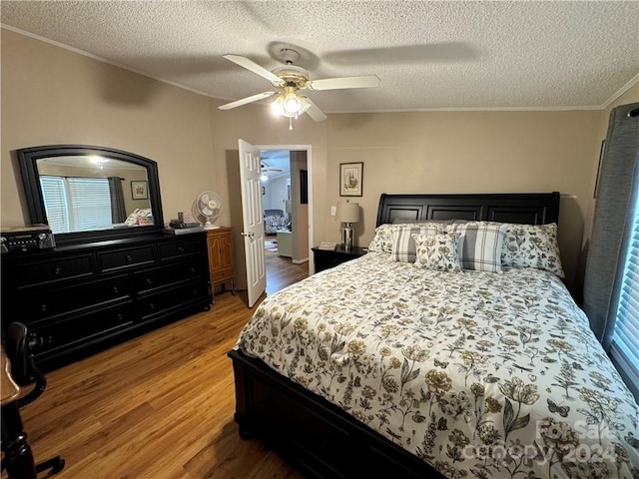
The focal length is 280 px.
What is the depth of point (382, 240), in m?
2.93
